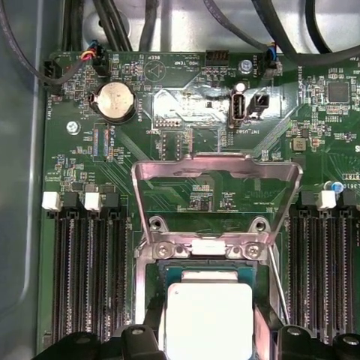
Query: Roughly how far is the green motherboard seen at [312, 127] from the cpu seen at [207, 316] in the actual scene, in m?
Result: My estimate is 0.116 metres.
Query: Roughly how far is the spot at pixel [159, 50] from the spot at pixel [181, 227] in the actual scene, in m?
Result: My estimate is 0.110 metres.
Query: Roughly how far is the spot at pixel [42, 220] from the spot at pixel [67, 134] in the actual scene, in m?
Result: My estimate is 0.049 metres.
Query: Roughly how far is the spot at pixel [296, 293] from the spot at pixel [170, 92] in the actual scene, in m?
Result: My estimate is 0.129 metres.
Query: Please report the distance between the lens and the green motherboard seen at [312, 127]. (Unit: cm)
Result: I'd say 16.3 centimetres.
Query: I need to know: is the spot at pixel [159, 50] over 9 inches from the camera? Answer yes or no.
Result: no
